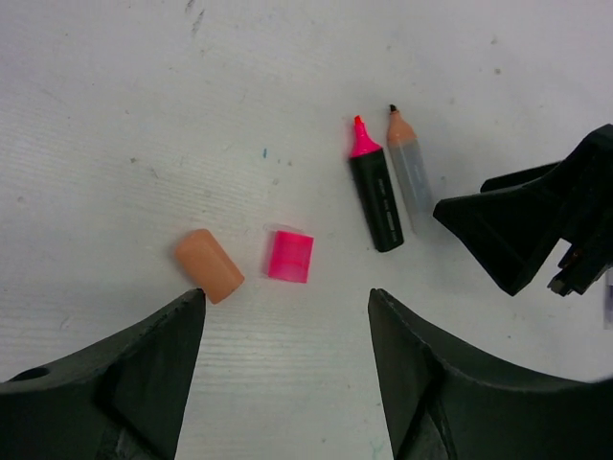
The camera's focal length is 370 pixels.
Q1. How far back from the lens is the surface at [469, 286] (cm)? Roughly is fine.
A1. 33 cm

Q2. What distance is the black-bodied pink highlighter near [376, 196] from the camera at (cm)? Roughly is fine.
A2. 26 cm

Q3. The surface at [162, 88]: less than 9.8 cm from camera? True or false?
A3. false

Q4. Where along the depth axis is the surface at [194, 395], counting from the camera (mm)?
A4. 222 mm

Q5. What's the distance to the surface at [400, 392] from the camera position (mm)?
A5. 105 mm

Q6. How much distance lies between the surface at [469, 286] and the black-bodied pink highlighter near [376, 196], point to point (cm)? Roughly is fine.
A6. 13 cm

